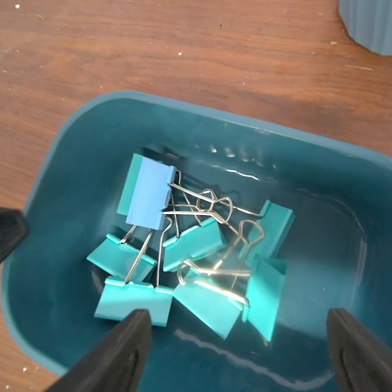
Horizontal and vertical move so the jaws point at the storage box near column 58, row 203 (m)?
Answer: Left by 0.13 metres and up by 0.01 metres
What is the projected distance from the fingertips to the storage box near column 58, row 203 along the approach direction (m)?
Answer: 0.09 metres
